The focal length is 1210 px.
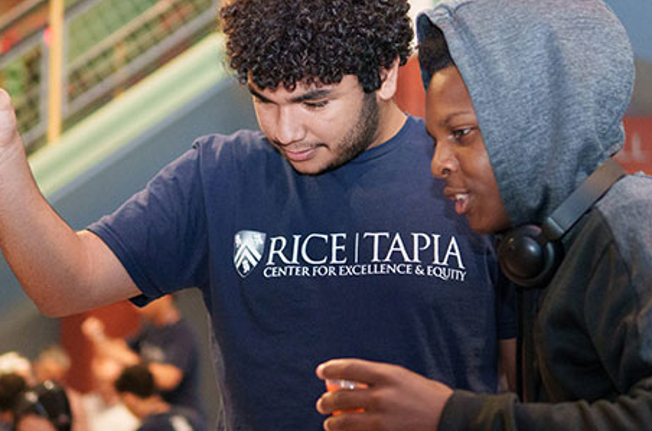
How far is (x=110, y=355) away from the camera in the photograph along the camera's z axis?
7162 mm

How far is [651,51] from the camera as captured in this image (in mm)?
5787

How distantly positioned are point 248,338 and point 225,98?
15.7 ft

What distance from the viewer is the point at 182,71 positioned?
6.59m

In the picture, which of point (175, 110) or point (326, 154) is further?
point (175, 110)

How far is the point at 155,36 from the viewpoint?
9.26 metres

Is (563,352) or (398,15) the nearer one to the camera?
(563,352)

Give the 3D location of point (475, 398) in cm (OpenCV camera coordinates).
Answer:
(15, 19, 124)

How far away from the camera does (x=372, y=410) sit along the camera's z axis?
125 cm

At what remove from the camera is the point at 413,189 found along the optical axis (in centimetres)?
195

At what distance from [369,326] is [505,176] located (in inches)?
22.7

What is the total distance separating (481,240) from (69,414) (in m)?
2.74

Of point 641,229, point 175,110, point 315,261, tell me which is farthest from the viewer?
point 175,110

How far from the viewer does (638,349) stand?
3.86 feet

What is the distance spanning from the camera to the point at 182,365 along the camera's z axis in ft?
20.6

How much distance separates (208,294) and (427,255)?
377mm

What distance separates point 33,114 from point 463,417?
293 inches

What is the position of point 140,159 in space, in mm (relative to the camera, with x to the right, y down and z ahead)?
(-994, -302, 6471)

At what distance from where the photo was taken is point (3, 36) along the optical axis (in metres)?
12.7

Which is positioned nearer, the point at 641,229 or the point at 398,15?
the point at 641,229

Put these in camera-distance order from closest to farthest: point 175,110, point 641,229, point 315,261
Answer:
point 641,229, point 315,261, point 175,110

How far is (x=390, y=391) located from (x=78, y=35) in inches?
382

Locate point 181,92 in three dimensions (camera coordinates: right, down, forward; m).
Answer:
(-0.79, -0.66, 6.53)
